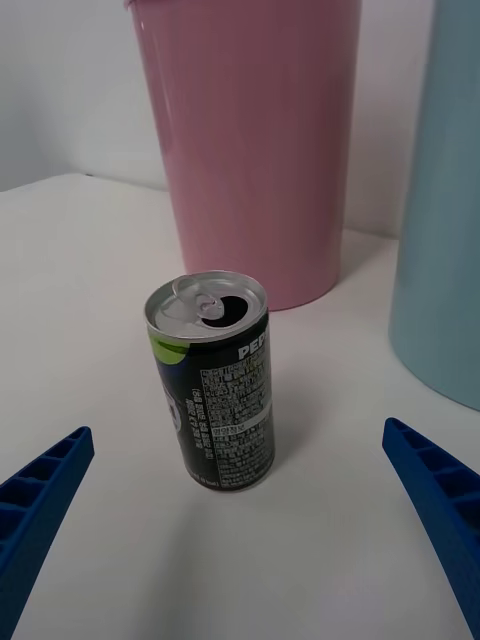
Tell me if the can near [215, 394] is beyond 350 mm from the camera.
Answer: No
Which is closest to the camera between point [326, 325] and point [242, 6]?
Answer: Point [242, 6]
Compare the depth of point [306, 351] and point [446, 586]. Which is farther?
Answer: Point [306, 351]
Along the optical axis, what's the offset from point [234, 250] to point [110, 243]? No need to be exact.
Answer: 185 mm
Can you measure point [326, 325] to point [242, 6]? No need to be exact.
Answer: 213 mm
